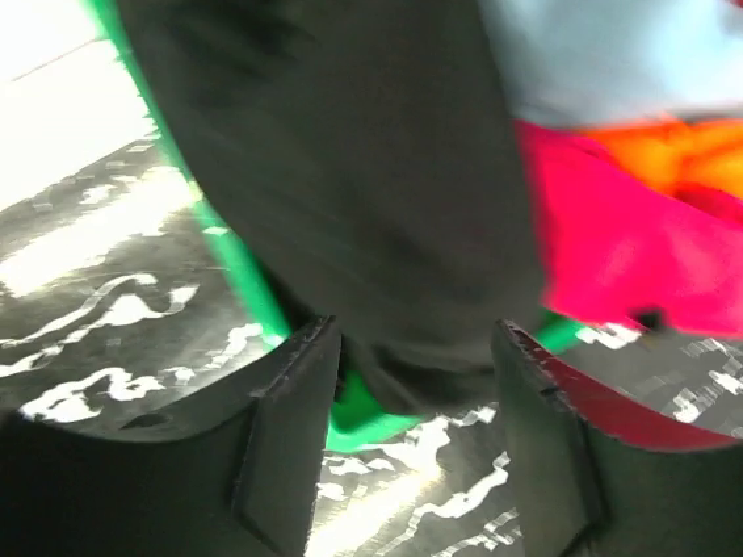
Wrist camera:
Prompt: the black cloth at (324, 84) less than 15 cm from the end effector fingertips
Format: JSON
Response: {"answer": true}

